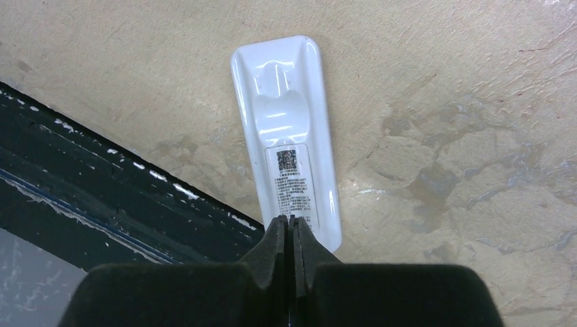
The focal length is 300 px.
Using depth, how far is the table located at (442, 102) from pixel (298, 134)? (Unit: inches) Digits only.
Answer: 3.3
Estimate the camera's range to pixel (301, 236). (Unit: inches) Digits only.
Answer: 4.3
how far away is the table located at (442, 102) from the camera in this shot
(Unit: inches) Digits only.
Answer: 6.5
Which sits further from the lens, pixel (86, 260) or pixel (286, 31)?
Answer: pixel (86, 260)
Please compute the straight-line distance between pixel (86, 260) and pixel (405, 192). (Unit: inches) Digits only.
Answer: 9.7
Do you think pixel (204, 210) or pixel (298, 134) is closer to the camera?
Answer: pixel (298, 134)
Measure how far pixel (286, 31) and pixel (301, 236) are from each other. (Unit: inches) Digits only.
Answer: 4.5
what is distance of pixel (405, 192) to the camera
(Unit: inches) Digits only.
Answer: 7.4
